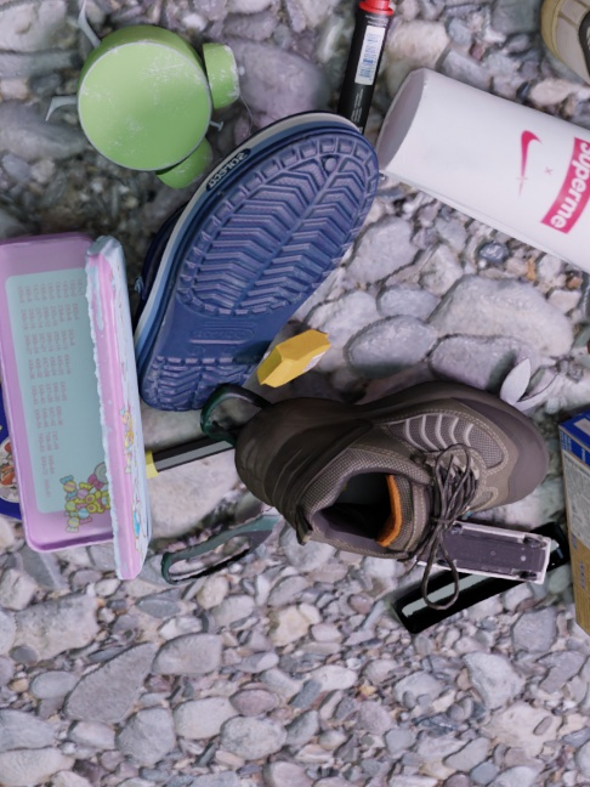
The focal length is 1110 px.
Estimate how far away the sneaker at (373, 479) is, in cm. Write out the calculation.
Edges: (234, 449), (546, 475)
Actual size across the line of sight ~ 20.9 cm
Apparent size = sqrt((546 - 234)**2 + (475 - 449)**2) = 313 px
Distance from the camera = focal length * actual size / apparent size = 1110 * 20.9 / 313 = 74.1 cm
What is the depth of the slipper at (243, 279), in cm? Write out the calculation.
Edges: (357, 128), (142, 399)
Actual size across the line of sight ~ 21.9 cm
Apparent size = sqrt((357 - 142)**2 + (399 - 128)**2) = 346 px
Distance from the camera = focal length * actual size / apparent size = 1110 * 21.9 / 346 = 70.3 cm
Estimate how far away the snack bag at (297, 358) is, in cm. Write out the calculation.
Edges: (256, 376), (329, 339)
Actual size across the line of sight ~ 5.5 cm
Apparent size = sqrt((329 - 256)**2 + (376 - 339)**2) = 82 px
Distance from the camera = focal length * actual size / apparent size = 1110 * 5.5 / 82 = 74.5 cm
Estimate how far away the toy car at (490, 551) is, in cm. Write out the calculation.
Edges: (442, 543), (548, 561)
Actual size across the line of sight ~ 8.6 cm
Apparent size = sqrt((548 - 442)**2 + (561 - 543)**2) = 108 px
Distance from the camera = focal length * actual size / apparent size = 1110 * 8.6 / 108 = 88.4 cm
